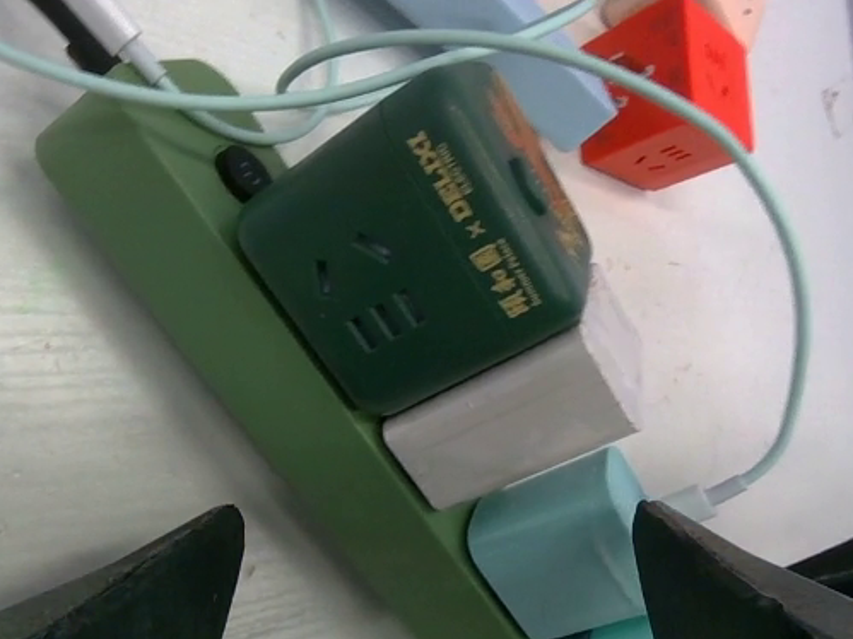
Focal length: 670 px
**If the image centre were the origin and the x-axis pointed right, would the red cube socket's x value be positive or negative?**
positive

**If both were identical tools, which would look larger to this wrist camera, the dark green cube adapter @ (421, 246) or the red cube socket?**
the dark green cube adapter

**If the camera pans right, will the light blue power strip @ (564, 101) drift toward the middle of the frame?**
yes

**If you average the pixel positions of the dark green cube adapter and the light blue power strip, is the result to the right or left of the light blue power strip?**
left

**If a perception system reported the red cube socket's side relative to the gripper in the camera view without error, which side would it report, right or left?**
right

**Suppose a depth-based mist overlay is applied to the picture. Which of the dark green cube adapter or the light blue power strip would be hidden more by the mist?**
the light blue power strip

